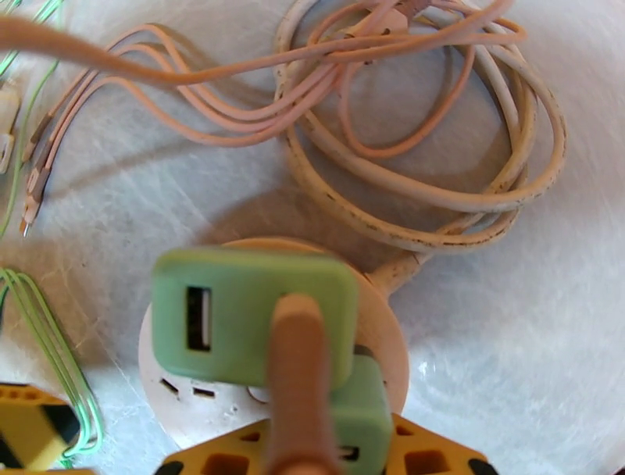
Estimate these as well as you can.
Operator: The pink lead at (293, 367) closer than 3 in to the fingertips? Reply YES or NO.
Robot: YES.
